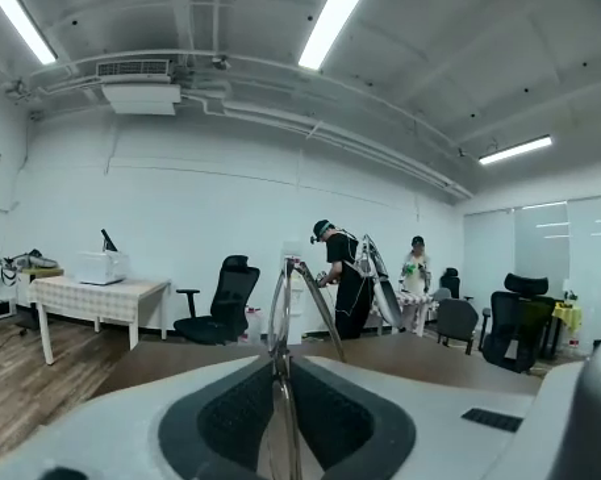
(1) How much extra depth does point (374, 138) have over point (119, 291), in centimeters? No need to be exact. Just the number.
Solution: 196
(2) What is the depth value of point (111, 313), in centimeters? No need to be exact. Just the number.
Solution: 99
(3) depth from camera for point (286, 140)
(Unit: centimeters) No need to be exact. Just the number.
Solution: 275
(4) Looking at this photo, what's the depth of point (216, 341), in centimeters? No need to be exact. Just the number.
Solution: 133
